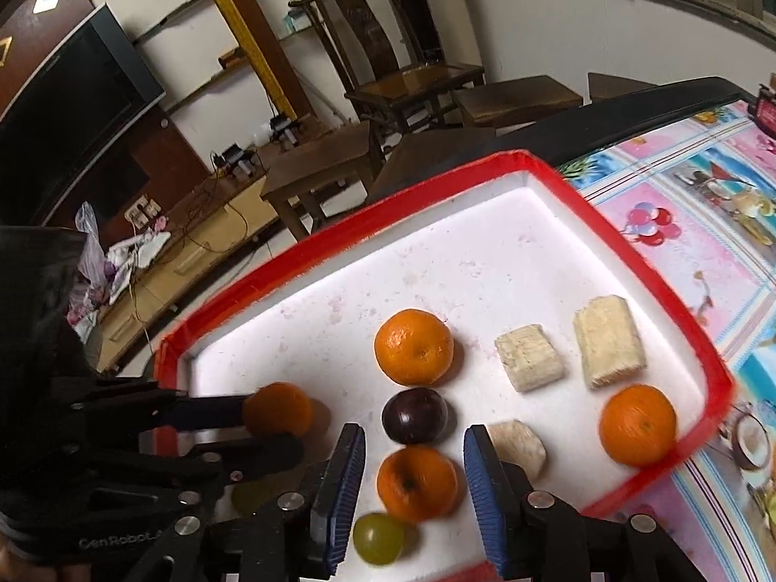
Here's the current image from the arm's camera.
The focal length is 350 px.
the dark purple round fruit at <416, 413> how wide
2.9 cm.
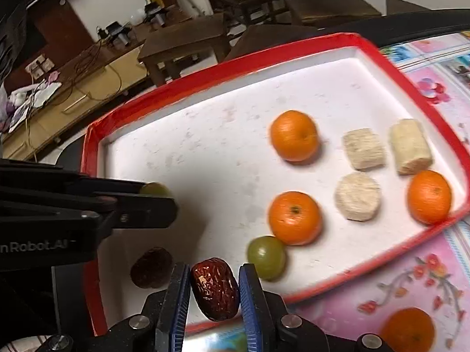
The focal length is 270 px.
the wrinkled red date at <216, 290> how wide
1.9 cm.
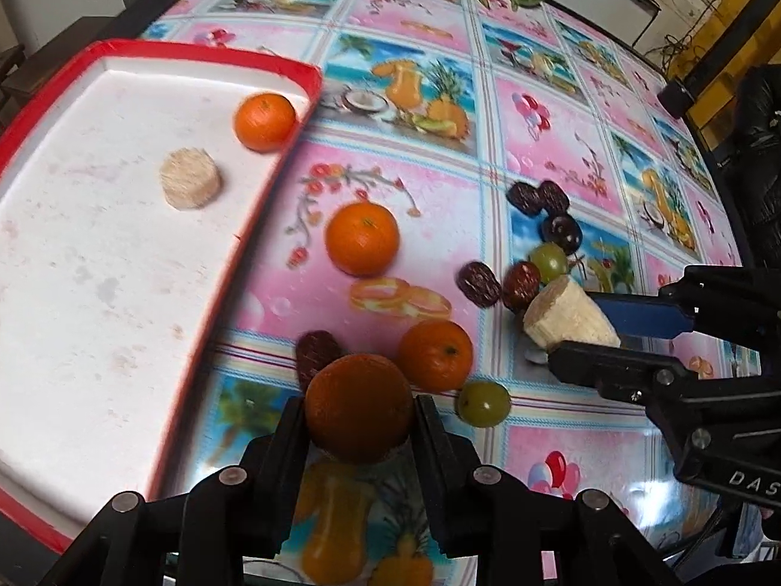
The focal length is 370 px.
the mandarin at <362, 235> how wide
3.5 cm.
